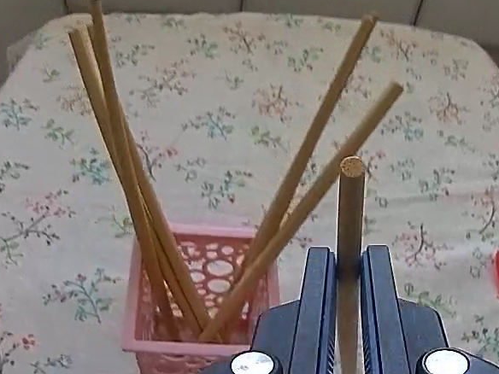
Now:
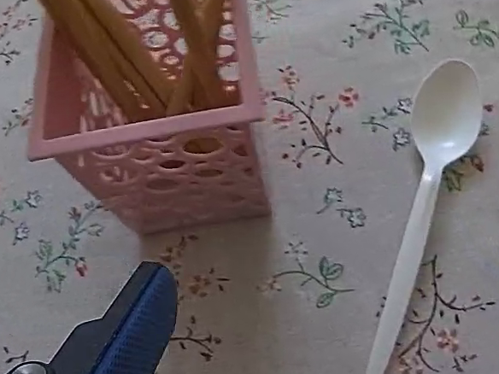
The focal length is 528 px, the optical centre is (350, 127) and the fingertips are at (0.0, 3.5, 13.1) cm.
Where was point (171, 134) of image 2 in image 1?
[218, 354]
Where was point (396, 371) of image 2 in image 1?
out of view
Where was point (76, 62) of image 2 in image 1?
[145, 285]
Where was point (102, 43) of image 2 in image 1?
[168, 278]
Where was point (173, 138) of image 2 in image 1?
[217, 356]
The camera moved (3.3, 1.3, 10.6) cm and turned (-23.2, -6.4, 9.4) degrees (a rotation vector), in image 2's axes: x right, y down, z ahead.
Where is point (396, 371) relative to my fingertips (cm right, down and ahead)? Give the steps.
Same point in image 1: out of view, so can't triangulate
Depth ≈ 21.5 cm
Right of the camera ≈ 2.0 cm
Down from the camera ≈ 10.7 cm
From the fingertips = (right, down, depth) - fingertips = (2.0, 10.7, 21.5) - (0.0, 3.5, 13.1) = (2.0, 7.2, 8.4) cm
If I closed now, would that point be between the fingertips? no
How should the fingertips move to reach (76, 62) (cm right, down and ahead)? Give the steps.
Same point in image 1: (145, 285)
Lens distortion: too large to triangulate
Depth ≈ 18.6 cm
Right of the camera ≈ -10.8 cm
Down from the camera ≈ -2.5 cm
From the fingertips = (right, down, depth) - fingertips = (-10.8, -2.5, 18.6) - (0.0, 3.5, 13.1) = (-10.8, -6.0, 5.5) cm
If I closed now, would that point be between the fingertips? no
